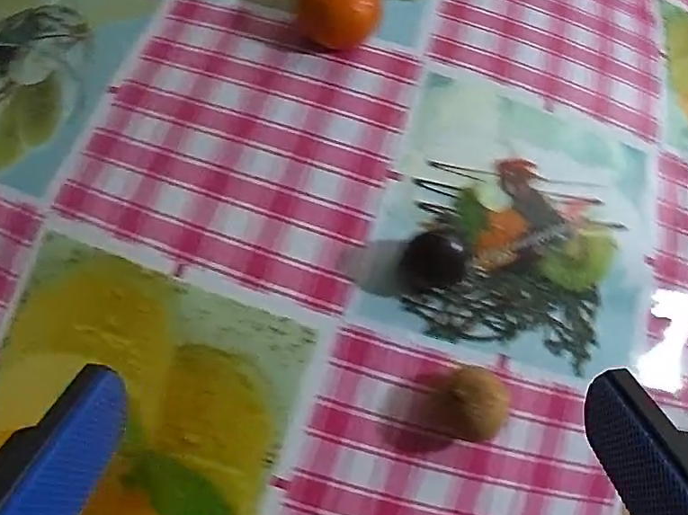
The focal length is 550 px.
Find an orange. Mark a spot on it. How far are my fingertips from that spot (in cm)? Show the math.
Where the fingertips would meet: pixel (350, 350), depth ≈ 13.1 cm
Orange: pixel (339, 5), depth ≈ 22.0 cm
Forward = object depth − fingertip depth = 22.0 − 13.1 = 8.9 cm
Right of the fingertips ≈ -0.5 cm
Down from the fingertips ≈ -11.9 cm
Straight-line distance = √(forward² + right² + down²) = √(8.9² + (-0.5)² + (-11.9)²) = 14.9 cm
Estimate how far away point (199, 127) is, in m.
0.221
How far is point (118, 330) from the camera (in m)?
0.185
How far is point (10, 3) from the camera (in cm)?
24.1
